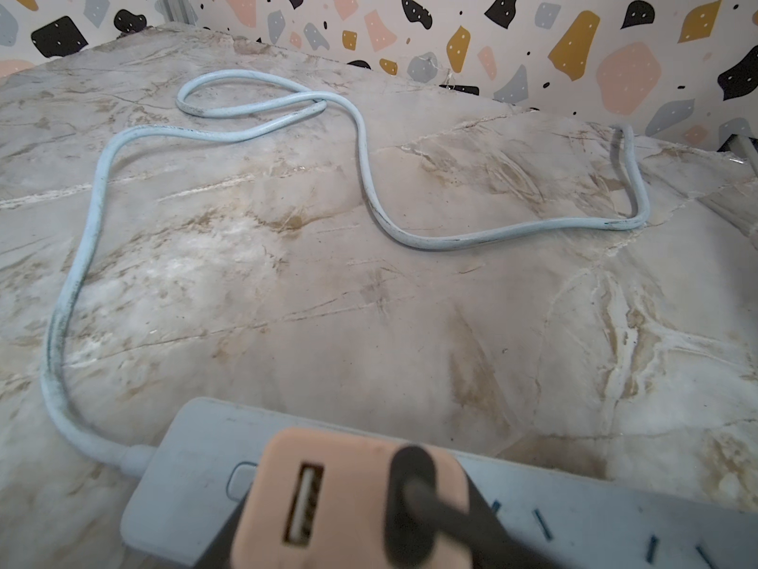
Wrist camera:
[request] Sweeping the gripper from the image's right edge toward its left edge, which object does it meet first, the pink charger at column 338, row 472 or the grey power strip at column 201, row 444?
[reply] the pink charger
[request] If you had to point to where the grey power strip at column 201, row 444 is, would you point left or right of centre?
[reply] left
